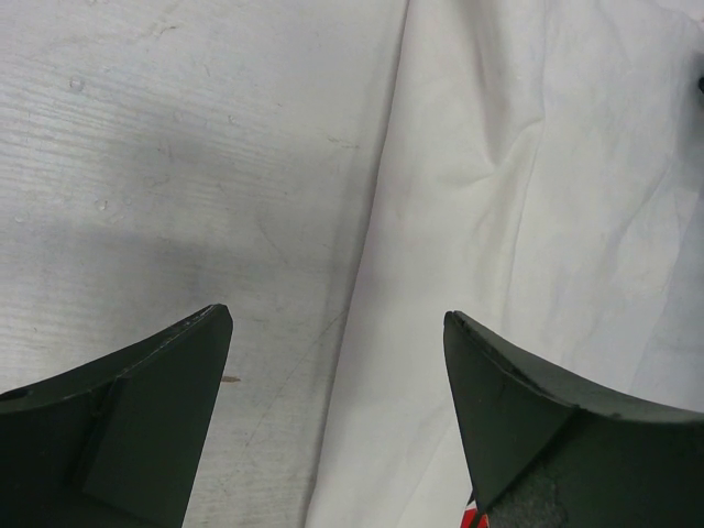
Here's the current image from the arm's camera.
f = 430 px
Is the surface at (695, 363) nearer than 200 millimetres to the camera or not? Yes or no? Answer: no
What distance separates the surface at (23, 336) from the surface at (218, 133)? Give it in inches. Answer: roughly 4.3 inches
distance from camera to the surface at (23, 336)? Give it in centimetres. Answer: I'd estimate 16.6 centimetres.
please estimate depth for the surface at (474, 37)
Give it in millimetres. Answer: I'd say 212 millimetres.
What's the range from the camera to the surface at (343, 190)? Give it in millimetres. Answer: It's roughly 207 millimetres from the lens.
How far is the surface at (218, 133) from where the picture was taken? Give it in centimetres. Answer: 17.8 centimetres.
